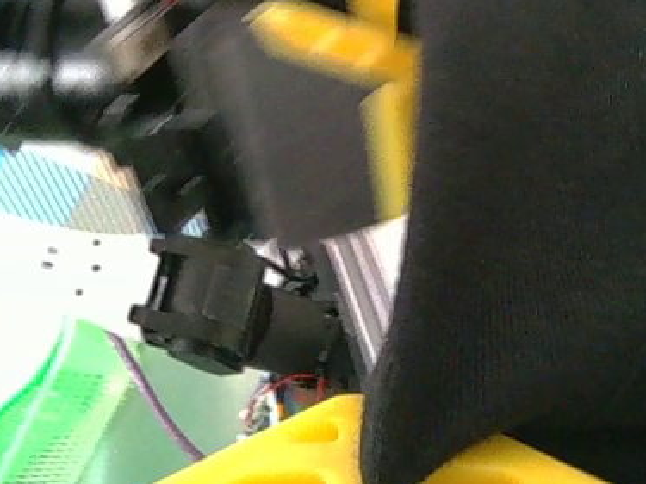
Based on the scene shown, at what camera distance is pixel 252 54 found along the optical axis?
0.14m

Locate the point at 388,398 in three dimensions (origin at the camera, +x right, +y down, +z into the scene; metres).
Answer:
(0.007, 0.017, 0.074)

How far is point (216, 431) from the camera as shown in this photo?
640mm

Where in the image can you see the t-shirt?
(615, 212)

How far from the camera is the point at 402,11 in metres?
0.20

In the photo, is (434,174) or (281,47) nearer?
(434,174)

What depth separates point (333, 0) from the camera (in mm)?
212

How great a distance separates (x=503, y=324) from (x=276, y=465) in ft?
0.10

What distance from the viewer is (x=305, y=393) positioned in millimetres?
526

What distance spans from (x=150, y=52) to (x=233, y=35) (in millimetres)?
35

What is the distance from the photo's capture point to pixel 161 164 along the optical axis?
17.2 centimetres

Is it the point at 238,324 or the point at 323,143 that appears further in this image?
the point at 238,324

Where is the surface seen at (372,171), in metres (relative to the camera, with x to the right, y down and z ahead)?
(0.011, -0.016, 0.150)

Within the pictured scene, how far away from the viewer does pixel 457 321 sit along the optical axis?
0.08 metres

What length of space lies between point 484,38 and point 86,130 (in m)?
0.15

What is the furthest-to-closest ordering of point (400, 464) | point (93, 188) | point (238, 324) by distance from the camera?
point (93, 188)
point (238, 324)
point (400, 464)

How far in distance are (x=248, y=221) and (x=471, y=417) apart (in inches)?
4.52

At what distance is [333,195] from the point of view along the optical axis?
0.513ft
